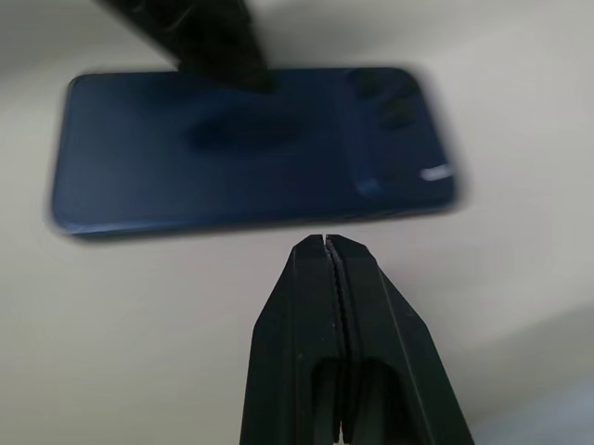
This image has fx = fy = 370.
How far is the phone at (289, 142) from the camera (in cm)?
14.6
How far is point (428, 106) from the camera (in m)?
0.17
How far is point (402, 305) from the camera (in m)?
0.07
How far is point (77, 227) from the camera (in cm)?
12.4
